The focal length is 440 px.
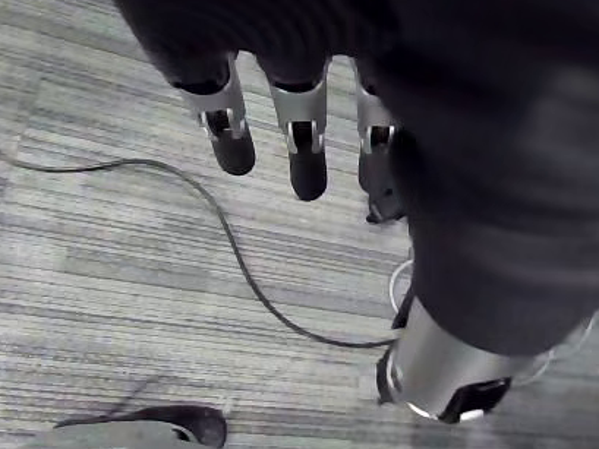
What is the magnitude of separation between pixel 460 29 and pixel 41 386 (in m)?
0.625

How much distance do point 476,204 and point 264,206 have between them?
0.591 metres

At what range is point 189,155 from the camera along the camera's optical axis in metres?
0.655

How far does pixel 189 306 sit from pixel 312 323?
0.165 metres

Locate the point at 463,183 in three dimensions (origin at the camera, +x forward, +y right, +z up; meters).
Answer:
(0.066, 0.025, 0.006)

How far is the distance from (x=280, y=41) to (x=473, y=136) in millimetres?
37

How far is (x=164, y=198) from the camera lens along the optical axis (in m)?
0.631

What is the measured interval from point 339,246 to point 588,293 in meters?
0.587

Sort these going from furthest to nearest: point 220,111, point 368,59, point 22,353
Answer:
point 22,353, point 220,111, point 368,59

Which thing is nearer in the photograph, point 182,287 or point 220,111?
point 220,111

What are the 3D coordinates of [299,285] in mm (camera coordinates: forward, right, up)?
(630, 2, -88)

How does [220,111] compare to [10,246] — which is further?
[10,246]

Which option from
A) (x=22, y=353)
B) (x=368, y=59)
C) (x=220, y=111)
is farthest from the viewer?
(x=22, y=353)

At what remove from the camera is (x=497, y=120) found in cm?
5.7

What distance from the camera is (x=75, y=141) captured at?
63.1 cm

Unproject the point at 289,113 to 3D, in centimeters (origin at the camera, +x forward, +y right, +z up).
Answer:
(15.5, -0.3, 3.8)

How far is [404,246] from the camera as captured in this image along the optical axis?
0.678m

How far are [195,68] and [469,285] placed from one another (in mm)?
79

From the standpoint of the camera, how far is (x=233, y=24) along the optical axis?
0.077 metres

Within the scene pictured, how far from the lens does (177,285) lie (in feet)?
1.976

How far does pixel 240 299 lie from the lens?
2.005ft

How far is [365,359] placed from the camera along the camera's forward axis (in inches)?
24.39
